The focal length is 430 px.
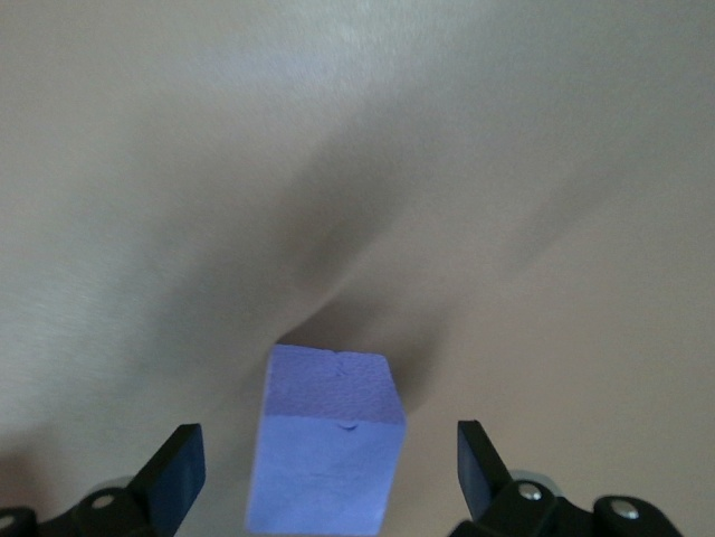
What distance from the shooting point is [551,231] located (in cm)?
21.5

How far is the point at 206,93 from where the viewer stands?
174 millimetres

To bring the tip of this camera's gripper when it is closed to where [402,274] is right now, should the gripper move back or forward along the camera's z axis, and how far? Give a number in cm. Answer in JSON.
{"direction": "forward", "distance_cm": 5.0}

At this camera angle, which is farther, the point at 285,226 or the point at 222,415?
the point at 222,415

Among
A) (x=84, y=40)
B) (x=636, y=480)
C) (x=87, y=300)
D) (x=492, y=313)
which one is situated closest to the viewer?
(x=84, y=40)

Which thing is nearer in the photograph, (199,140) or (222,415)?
(199,140)

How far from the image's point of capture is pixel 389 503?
0.268 metres

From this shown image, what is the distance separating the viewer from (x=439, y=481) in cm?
26.6

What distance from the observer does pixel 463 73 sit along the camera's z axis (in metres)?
0.184

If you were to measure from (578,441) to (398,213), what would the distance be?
19.1 cm

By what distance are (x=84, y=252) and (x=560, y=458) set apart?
0.957 feet

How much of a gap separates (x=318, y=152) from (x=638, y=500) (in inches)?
6.29

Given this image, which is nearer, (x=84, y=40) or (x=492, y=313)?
(x=84, y=40)

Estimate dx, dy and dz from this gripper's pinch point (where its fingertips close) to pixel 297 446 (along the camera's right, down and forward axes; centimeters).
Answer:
(-1.4, 0.9, 0.4)

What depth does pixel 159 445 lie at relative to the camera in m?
0.232

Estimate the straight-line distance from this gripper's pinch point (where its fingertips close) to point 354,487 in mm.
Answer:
33

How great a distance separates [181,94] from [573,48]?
167mm

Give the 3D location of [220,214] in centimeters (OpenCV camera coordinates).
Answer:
(-6.2, -2.5, 19.2)

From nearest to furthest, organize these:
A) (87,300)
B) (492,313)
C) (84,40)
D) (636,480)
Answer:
(84,40), (87,300), (492,313), (636,480)

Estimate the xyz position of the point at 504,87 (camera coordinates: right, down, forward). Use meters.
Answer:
(0.063, -0.080, 0.188)

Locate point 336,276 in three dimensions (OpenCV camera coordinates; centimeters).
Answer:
(-1.1, 0.3, 21.0)

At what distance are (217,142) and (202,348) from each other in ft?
0.328

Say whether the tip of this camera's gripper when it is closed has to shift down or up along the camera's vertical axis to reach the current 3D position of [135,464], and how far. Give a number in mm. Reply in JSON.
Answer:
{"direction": "down", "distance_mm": 47}

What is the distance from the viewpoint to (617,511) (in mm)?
95

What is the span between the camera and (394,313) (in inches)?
8.69

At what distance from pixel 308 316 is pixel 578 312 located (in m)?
0.145

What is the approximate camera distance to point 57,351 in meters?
0.206
